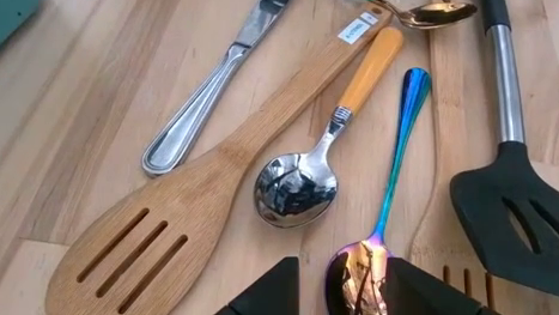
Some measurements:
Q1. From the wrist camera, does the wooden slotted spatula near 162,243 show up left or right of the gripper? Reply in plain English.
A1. The lateral correction needed for the wooden slotted spatula near 162,243 is to the left.

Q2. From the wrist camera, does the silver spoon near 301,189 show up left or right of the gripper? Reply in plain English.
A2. The lateral correction needed for the silver spoon near 301,189 is to the left.

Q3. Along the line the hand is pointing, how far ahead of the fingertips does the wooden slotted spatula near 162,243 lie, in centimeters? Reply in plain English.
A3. The gripper's remaining advance to be level with the wooden slotted spatula near 162,243 is 6.9 cm.

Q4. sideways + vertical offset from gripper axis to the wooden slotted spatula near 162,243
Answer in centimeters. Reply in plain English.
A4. The in-plane displacement from the gripper axis to the wooden slotted spatula near 162,243 amounts to 8.0 cm left and 2.2 cm down.

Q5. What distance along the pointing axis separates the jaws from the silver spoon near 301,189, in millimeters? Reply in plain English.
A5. Depth-wise, along the approach, the silver spoon near 301,189 lies in front of the fingers by 90 mm.

